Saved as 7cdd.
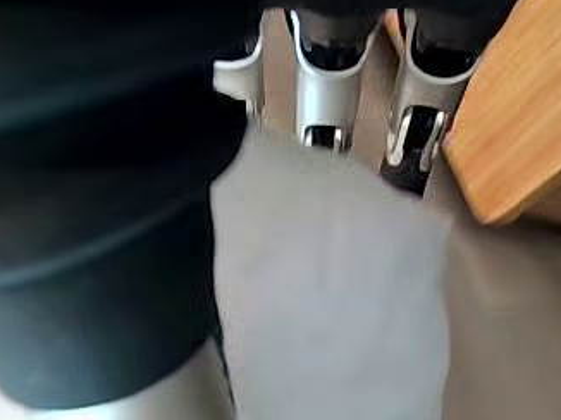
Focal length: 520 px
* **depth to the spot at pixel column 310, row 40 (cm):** 13.6
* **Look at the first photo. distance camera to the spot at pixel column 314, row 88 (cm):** 15.2
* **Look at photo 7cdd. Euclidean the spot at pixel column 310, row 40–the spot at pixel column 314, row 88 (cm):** 1.7
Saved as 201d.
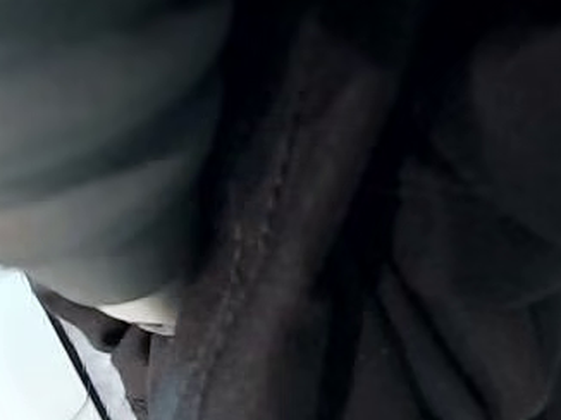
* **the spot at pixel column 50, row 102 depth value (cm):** 6.3
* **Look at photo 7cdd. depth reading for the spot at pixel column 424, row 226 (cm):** 13.5
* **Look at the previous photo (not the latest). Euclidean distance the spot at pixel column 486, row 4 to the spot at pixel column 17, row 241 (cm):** 8.6
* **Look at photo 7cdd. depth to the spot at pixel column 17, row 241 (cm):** 5.3
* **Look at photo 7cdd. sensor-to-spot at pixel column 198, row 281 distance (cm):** 6.6
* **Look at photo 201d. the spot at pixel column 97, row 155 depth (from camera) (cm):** 6.9
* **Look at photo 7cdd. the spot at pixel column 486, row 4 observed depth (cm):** 9.9
